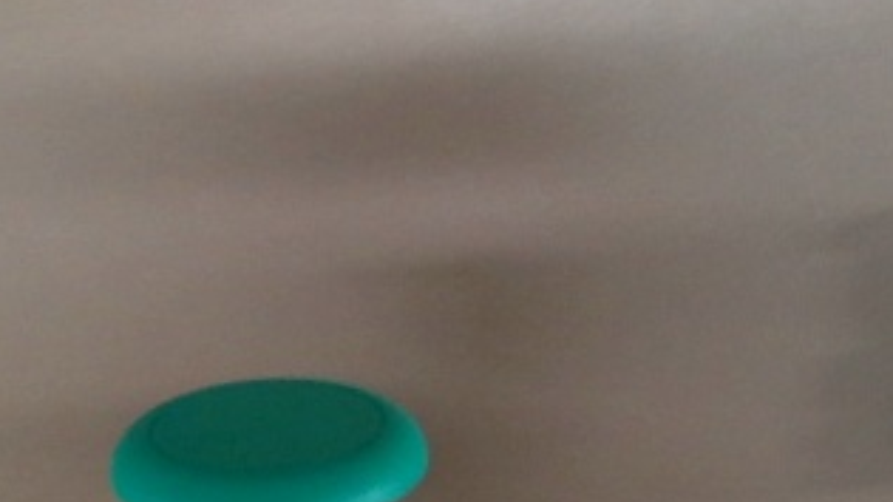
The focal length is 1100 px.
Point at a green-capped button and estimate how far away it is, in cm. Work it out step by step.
Pixel: (262, 466)
Edges: (111, 469), (423, 469)
Size in pixels = 423 - 111 = 312 px
Actual size ≈ 3.8 cm
Depth = focal length · actual size / size in pixels = 1100 · 3.8 / 312 = 13.4 cm
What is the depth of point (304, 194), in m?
0.304
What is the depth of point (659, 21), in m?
0.280
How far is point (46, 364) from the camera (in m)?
0.329
